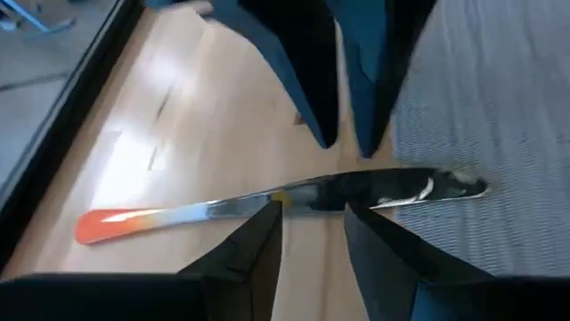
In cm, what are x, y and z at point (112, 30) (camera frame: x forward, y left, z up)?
(28.3, 17.3, 13.2)

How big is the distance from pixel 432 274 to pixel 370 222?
0.029m

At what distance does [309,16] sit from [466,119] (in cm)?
8.5

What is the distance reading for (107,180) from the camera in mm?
202

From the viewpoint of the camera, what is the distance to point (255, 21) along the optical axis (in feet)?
0.345

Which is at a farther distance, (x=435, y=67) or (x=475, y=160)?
(x=435, y=67)

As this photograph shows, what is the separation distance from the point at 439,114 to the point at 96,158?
0.234 m

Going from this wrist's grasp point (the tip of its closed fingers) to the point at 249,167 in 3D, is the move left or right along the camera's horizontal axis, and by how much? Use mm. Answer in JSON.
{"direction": "left", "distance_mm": 31}

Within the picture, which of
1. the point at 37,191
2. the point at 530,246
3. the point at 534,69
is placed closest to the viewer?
the point at 530,246

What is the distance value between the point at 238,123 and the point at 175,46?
123 mm

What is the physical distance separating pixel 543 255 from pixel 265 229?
10.0 cm

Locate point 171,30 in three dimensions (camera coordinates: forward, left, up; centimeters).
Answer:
(26.7, 10.8, 12.4)

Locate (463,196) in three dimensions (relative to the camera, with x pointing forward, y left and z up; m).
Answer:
(0.118, -0.072, -0.013)

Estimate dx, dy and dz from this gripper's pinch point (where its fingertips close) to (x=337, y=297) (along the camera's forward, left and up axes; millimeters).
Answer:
(9, -10, -36)

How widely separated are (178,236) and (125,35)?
23.9 cm

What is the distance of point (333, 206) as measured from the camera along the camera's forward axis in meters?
0.134

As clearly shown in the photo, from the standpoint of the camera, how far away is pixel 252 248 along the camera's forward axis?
6.8 cm

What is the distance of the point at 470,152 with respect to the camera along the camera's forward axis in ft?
0.410

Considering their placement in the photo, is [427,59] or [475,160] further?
[427,59]

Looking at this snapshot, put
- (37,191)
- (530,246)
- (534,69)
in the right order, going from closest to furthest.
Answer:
(530,246)
(534,69)
(37,191)

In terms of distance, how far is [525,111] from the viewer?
0.125 m

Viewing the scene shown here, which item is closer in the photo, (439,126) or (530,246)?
(530,246)

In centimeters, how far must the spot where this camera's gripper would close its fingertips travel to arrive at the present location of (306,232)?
2.9

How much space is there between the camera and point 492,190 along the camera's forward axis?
116 millimetres

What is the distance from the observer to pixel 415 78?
0.498ft

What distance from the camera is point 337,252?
0.414 feet

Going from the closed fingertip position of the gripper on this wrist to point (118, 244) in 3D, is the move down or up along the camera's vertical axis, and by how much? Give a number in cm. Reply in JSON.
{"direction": "down", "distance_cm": 3.0}
